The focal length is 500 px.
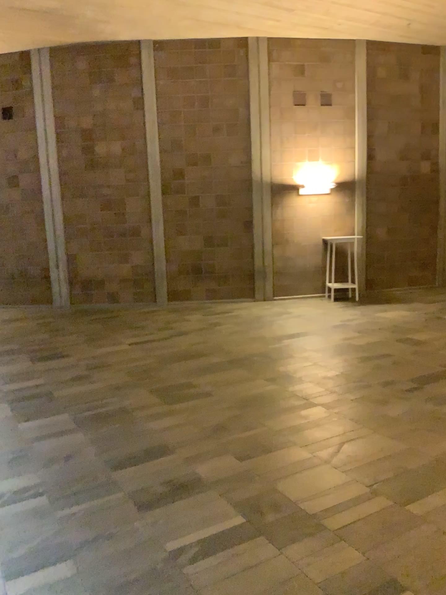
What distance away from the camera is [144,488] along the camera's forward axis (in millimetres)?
2928

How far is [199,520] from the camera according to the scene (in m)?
2.59

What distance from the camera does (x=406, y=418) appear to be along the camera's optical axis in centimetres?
377

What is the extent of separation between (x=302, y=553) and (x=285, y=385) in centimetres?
233

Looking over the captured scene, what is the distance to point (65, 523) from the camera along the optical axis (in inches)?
103

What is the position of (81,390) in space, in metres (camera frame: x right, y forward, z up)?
(-1.32, 4.66, -0.93)

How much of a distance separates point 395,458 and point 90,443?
2076mm

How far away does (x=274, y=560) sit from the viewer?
2281 millimetres

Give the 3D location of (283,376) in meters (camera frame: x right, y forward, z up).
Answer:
(0.60, 4.88, -0.84)

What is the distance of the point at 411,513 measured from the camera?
258 centimetres

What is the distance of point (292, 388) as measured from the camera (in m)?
4.54

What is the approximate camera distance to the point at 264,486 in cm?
290

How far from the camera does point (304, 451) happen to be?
3314mm

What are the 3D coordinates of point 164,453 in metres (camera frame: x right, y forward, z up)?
(-0.39, 3.35, -1.09)

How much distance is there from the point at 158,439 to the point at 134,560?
1.27m
